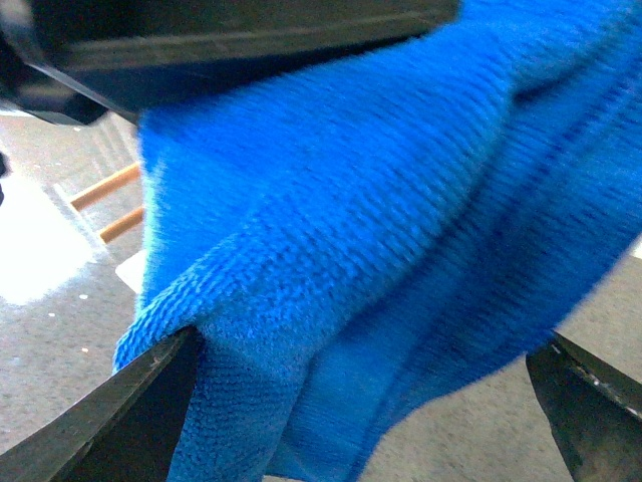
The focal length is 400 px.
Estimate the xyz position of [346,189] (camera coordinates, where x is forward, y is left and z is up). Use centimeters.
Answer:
(7.5, -0.5, 1.1)

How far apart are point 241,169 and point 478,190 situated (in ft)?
0.164

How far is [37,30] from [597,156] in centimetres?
10.7

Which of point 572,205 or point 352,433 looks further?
point 352,433

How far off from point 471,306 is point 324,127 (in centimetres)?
5.0

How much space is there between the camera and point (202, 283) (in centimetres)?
8.9

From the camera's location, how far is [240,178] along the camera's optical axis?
89 mm

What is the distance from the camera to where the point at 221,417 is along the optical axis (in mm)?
102

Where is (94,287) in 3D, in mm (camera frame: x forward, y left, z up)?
(512, 292, -54)

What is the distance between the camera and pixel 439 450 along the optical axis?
0.313 m

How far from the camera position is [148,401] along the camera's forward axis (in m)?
0.075

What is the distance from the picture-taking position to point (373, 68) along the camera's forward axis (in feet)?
0.246

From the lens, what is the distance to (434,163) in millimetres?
70

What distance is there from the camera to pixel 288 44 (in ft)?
0.241

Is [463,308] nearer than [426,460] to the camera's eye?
Yes

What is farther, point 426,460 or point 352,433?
point 426,460

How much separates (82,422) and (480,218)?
0.263ft
